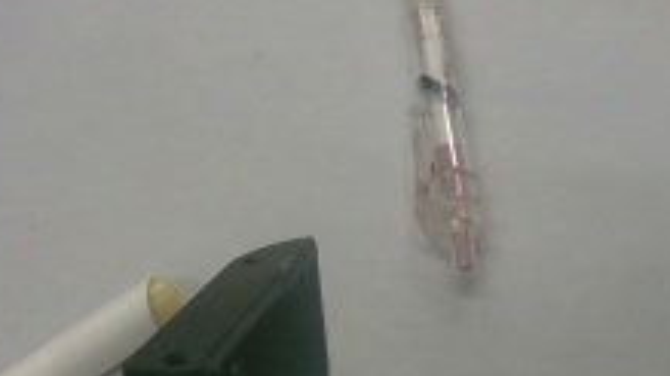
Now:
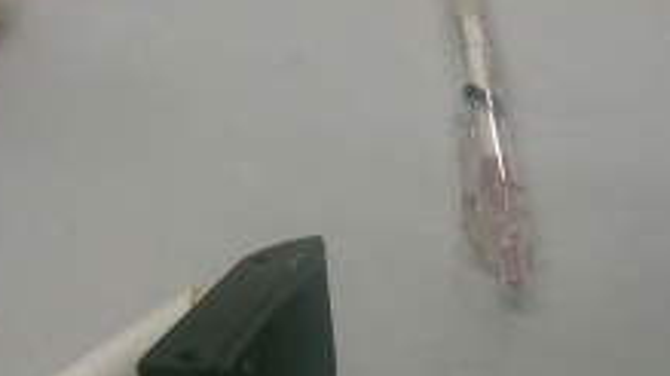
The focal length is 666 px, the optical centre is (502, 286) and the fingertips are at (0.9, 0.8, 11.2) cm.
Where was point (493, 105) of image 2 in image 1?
[447, 96]
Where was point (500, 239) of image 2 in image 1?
[451, 225]
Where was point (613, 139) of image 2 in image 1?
[566, 127]
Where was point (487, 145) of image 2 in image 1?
[440, 134]
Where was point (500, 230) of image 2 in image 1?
[451, 216]
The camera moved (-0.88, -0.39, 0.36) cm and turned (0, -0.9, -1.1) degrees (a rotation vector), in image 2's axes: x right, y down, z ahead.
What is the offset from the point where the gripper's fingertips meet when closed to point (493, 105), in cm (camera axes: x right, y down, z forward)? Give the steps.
In image 1: (447, 96)
Lens distortion: small
With the camera's turn undone = (447, 96) rotated by (0, 0.9, 1.1) degrees = (461, 95)
Parallax in x = 461 - 493 = -32 px
Pixels from centre = 461 - 502 = -41 px
Depth = (focal length · move right - pixels from centre · move ahead) / parallax = (666 · (-0.88) - (-41) · 0.36) / (-32) = (-586.08 - (-14.76)) / (-32) = -571.32 / (-32) = 17.9 cm
Right of the camera = (x - centre x) · depth / focal length = (493 - 502) · 17.9 / 666 = -0.2 cm
Down from the camera = (y - centre y) · depth / focal length = (105 - 286) · 17.9 / 666 = -4.9 cm
Offset = (right, down, depth) - fingertips = (-0.2, -4.9, 17.9) - (0.9, 0.8, 11.2) = (-1.1, -5.7, 6.7) cm
Is that point where the fingertips would close? no
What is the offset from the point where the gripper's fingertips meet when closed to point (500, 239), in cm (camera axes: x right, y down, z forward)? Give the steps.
In image 1: (451, 225)
Lens distortion: small
With the camera's turn undone = (451, 225) rotated by (0, 0.9, 1.1) degrees = (463, 224)
Parallax in x = 463 - 500 = -37 px
Pixels from centre = 463 - 502 = -39 px
Depth = (focal length · move right - pixels from centre · move ahead) / parallax = (666 · (-0.88) - (-39) · 0.36) / (-37) = (-586.08 - (-14.04)) / (-37) = -572.04 / (-37) = 15.5 cm
Right of the camera = (x - centre x) · depth / focal length = (500 - 502) · 15.5 / 666 = 0.0 cm
Down from the camera = (y - centre y) · depth / focal length = (239 - 286) · 15.5 / 666 = -1.1 cm
Offset = (right, down, depth) - fingertips = (0.0, -1.1, 15.5) - (0.9, 0.8, 11.2) = (-0.9, -1.9, 4.3) cm
Is that point where the fingertips would close? no
